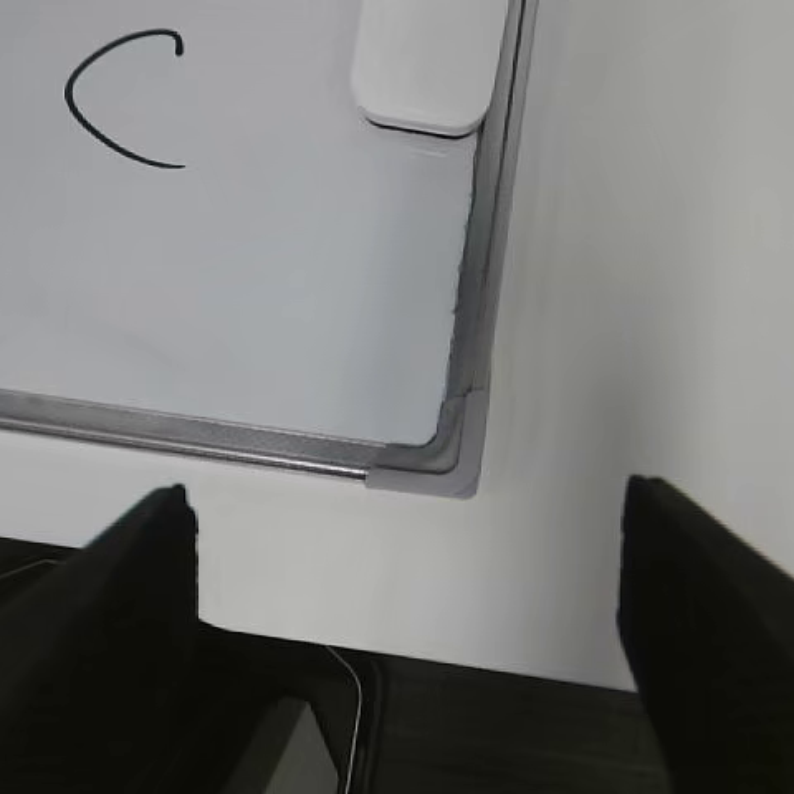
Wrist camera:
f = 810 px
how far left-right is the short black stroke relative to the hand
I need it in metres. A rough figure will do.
left 0.11
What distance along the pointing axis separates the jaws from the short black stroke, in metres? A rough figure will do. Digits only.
0.32
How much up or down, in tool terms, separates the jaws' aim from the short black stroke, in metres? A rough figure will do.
up 0.06
